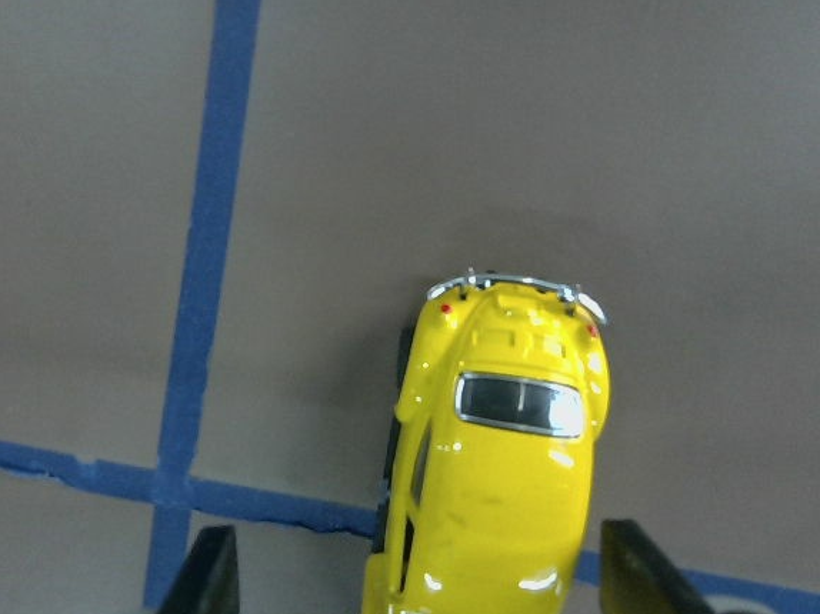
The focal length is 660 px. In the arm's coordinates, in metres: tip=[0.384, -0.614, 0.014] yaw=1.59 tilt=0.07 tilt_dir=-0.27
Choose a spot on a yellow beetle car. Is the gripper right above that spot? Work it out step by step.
Yellow beetle car: at (500, 411)
Spot straight below the gripper: (416, 548)
Offset right in the image ≈ 0.018 m
Offset up in the image ≈ 0.040 m
Image right, in the arm's axes = (cos(yaw), sin(yaw)) = (cos(1.59), sin(1.59)) = (-0.019, 1.000)
Image up, in the arm's axes = (-sin(yaw), cos(yaw)) = (-1.000, -0.019)
Move = offset right × image right + offset up × image up = 0.018 × (-0.019, 1.000) + 0.040 × (-1.000, -0.019) = (-0.040, 0.017) m
Goal = tip + move = (0.384, -0.614) + (-0.040, 0.017) = (0.344, -0.597) m
Distance to move = √((-0.040)² + 0.017²) = 0.043 m
Lined up (within 0.02 m)? 0.043 ≥ 0.02, so no
